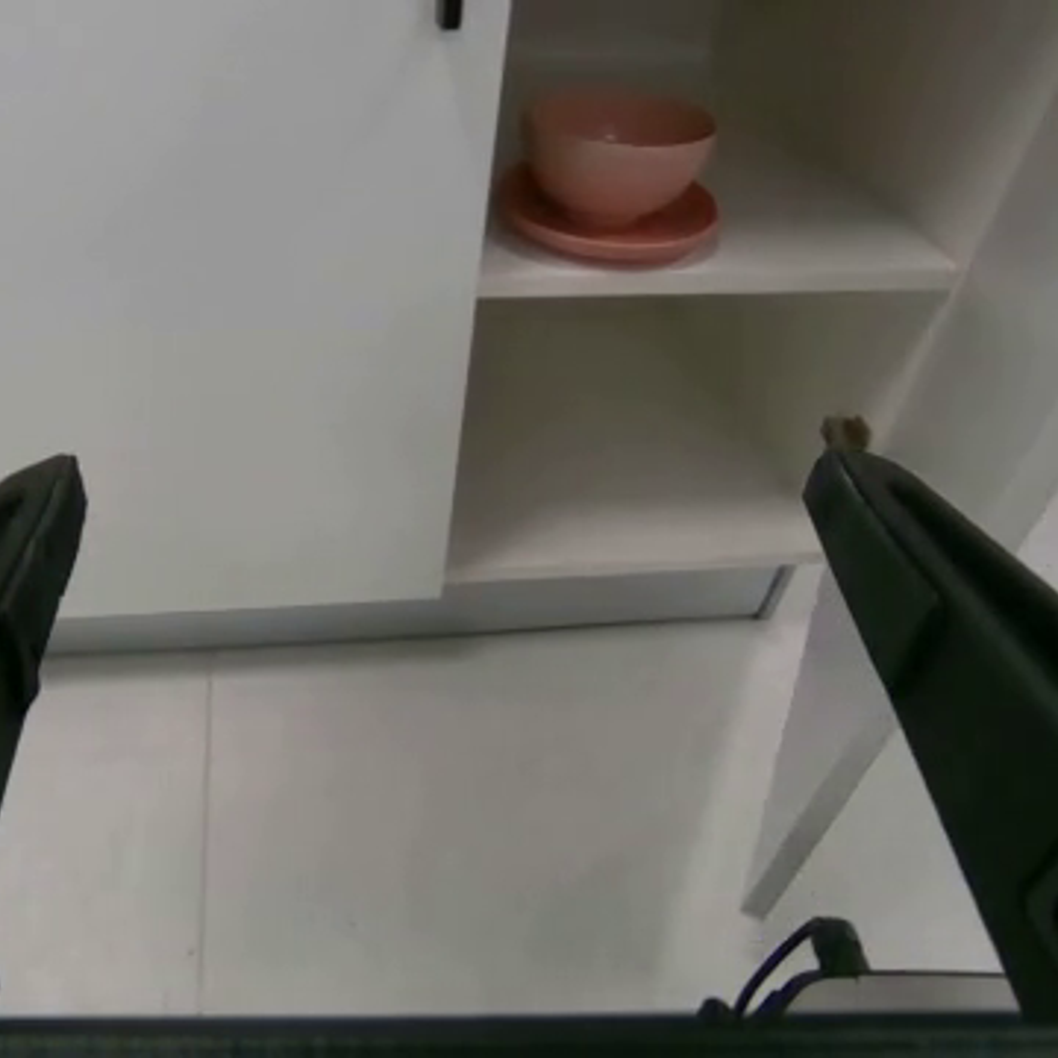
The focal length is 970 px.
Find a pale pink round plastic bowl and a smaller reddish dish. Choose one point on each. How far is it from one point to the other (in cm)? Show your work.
Pale pink round plastic bowl: at (595, 166), depth ≈ 67.2 cm
Smaller reddish dish: at (665, 236), depth ≈ 69.6 cm
Gap across the image ≈ 7.0 cm
Depth gap = 69.6 − 67.2 = 2.4 cm
Distance = √(gap across the image² + depth gap²) = √(7.0² + 2.4²) = 7.4 cm
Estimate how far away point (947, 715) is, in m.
0.100
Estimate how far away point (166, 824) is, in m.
0.788
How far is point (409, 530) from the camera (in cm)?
78.0
